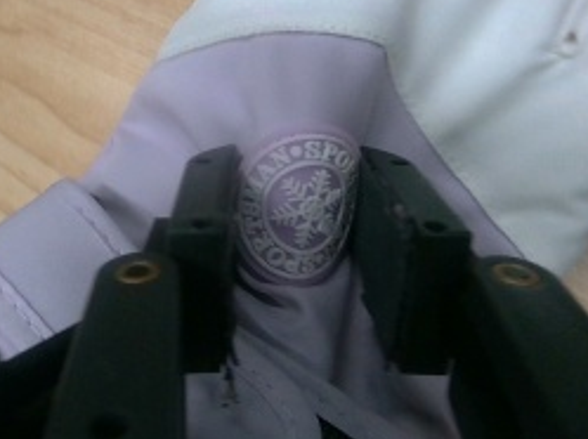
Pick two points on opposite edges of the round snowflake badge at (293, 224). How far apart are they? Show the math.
True span: about 2.6 cm
Edges: (288, 278), (303, 135)
Span in pixels = sqrt((303 - 288)^2 + (278 - 135)^2) = 144 px
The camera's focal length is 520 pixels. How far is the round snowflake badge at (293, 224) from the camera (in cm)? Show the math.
Distance from the camera = focal length * true span / span in pixels = 520 * 2.6 / 144 = 9.4 cm
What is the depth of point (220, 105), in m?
0.097
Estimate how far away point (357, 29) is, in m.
0.094
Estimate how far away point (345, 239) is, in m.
0.095
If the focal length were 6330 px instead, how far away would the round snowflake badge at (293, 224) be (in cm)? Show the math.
Distance from the camera = focal length * true span / span in pixels = 6330 * 2.6 / 144 = 114.3 cm
